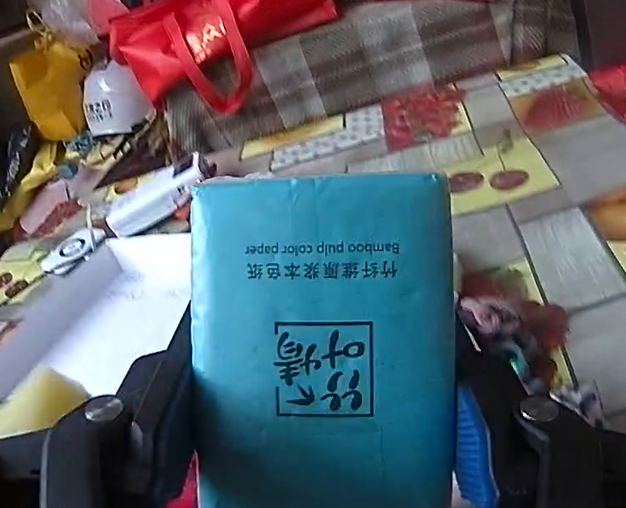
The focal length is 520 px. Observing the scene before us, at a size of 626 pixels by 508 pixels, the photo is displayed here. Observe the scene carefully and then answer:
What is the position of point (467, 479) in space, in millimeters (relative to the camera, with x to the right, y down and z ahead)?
(25, 38, 77)

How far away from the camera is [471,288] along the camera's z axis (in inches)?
14.83

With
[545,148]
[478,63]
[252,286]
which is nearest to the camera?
[252,286]

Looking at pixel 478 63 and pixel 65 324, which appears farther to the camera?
pixel 478 63

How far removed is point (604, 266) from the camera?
0.33m

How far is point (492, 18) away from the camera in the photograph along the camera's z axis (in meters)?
0.70

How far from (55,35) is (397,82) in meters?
0.79

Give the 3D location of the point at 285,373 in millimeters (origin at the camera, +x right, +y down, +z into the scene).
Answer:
(-5, 20, 85)

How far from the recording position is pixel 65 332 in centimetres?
50.3

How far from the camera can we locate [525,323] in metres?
0.33

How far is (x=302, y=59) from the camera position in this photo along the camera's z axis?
829 millimetres

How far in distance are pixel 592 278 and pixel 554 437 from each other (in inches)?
12.05

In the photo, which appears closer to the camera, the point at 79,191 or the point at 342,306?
the point at 342,306

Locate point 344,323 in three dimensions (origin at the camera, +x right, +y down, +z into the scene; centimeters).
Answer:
(0.5, 1.1, 8.5)

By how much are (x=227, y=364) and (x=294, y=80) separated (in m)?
0.83

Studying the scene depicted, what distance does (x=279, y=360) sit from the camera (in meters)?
0.09

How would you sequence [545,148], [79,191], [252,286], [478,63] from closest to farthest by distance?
[252,286] < [545,148] < [478,63] < [79,191]

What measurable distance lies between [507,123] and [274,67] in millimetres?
441

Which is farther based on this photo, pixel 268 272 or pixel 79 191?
pixel 79 191

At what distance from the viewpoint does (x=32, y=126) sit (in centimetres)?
105.5

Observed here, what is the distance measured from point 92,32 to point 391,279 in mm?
1164

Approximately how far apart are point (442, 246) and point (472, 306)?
23.6 cm

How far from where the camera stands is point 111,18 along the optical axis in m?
0.85
